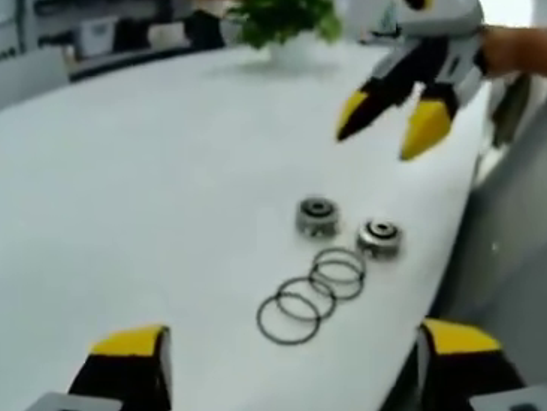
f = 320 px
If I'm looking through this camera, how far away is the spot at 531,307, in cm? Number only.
17.7
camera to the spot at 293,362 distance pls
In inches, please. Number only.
7.4
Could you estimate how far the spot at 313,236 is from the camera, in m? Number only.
0.288
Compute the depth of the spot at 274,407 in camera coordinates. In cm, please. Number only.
16.2
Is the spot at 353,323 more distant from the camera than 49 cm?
no
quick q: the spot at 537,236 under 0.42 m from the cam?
yes
